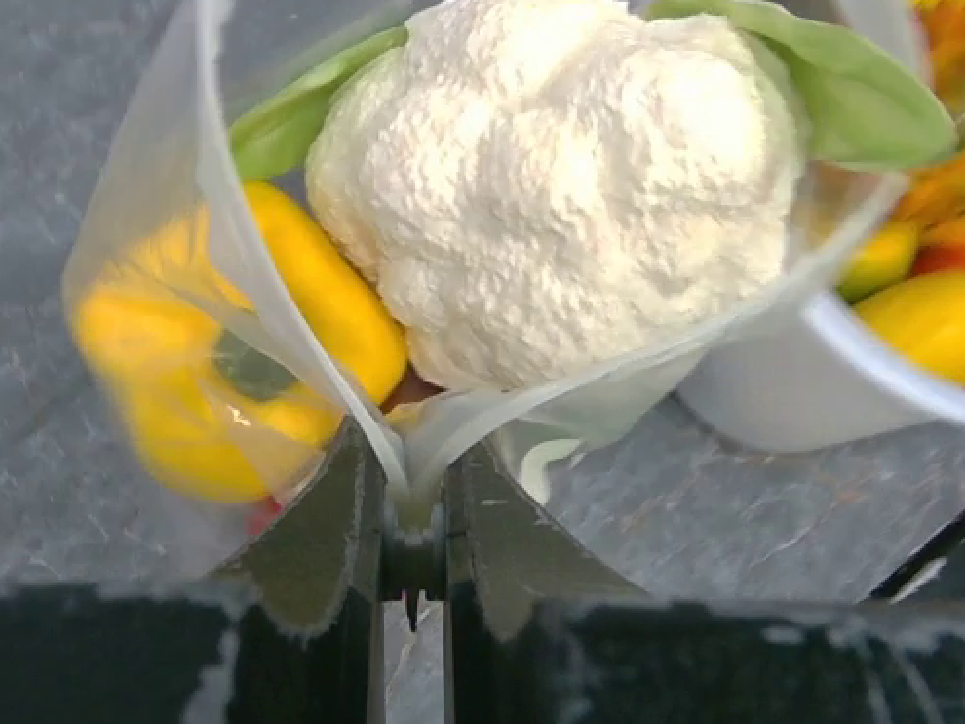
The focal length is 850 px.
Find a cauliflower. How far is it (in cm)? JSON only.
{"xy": [556, 160], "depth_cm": 15.6}
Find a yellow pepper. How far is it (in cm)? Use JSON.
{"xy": [211, 418], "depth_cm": 19.1}
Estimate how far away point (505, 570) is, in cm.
7.9
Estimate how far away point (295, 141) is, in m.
0.204
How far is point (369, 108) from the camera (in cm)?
18.7
